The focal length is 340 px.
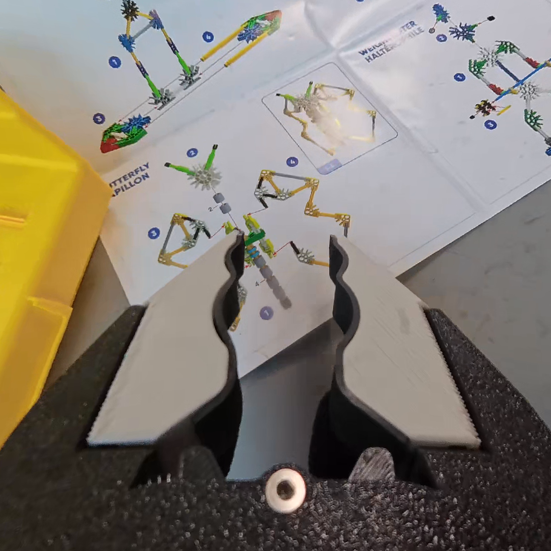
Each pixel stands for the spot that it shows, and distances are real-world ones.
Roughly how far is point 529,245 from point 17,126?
9.39 inches

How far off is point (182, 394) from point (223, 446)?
0.280 ft

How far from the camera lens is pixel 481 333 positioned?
0.16 m

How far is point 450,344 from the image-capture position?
8.1cm

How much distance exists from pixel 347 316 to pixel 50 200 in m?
0.14

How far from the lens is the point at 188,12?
0.22 m

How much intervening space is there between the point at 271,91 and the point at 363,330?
18.7cm

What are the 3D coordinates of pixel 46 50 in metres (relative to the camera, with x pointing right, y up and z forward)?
(-0.133, 0.131, 0.206)

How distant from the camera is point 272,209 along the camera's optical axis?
0.19m

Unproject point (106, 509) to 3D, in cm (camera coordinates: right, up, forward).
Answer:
(-2.5, -3.4, 5.2)

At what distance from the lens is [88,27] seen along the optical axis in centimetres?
20.7

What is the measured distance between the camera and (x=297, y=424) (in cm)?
16.1

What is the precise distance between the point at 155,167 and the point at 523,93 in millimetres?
226

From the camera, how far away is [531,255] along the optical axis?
6.66 inches

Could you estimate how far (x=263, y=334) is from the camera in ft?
0.57

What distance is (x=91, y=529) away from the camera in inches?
1.93

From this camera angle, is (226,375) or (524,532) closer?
(524,532)

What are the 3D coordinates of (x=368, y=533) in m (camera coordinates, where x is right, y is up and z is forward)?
(0.013, -0.036, 0.047)

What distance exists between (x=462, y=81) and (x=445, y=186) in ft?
0.25
